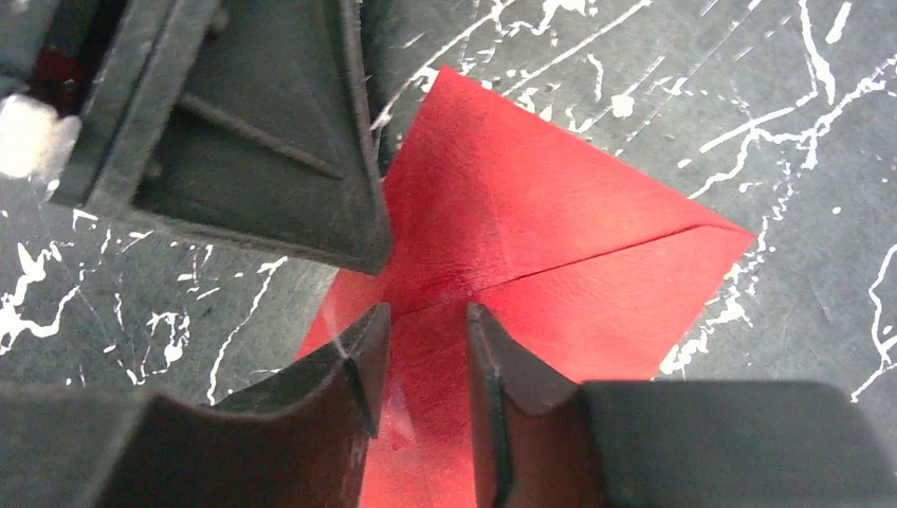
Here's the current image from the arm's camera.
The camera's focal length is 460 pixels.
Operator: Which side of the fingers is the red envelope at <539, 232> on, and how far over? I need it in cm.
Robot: right 4
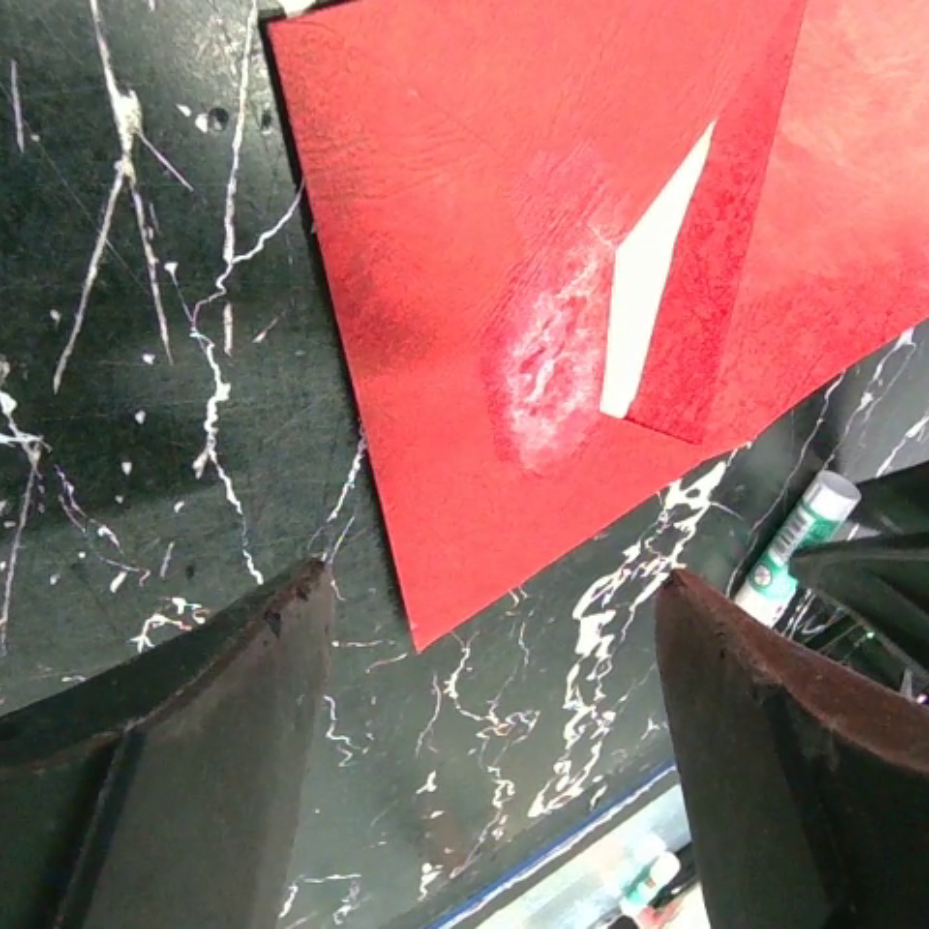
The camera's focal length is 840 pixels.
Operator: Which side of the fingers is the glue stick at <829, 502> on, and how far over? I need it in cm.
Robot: right 14
